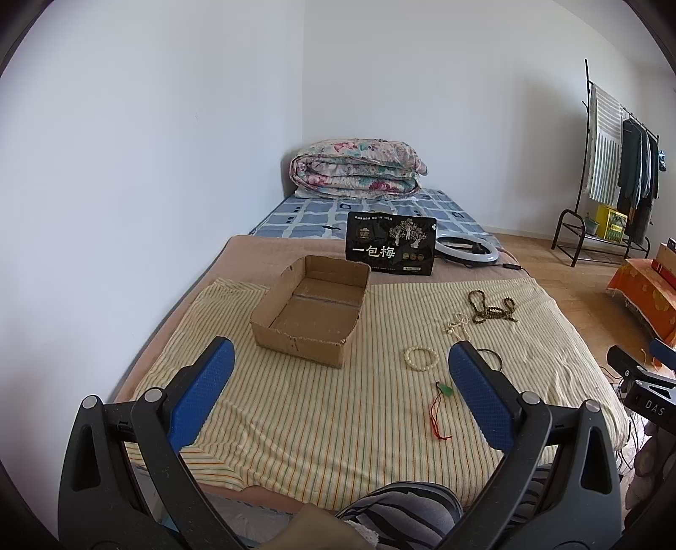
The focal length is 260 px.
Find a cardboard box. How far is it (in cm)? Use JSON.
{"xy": [306, 316], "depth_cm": 51.6}
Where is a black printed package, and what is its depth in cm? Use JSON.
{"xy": [393, 243], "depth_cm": 66.8}
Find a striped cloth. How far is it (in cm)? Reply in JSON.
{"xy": [303, 430], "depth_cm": 30.7}
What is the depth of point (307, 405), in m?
0.345
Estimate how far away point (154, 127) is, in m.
0.390
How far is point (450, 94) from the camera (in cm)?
144.4
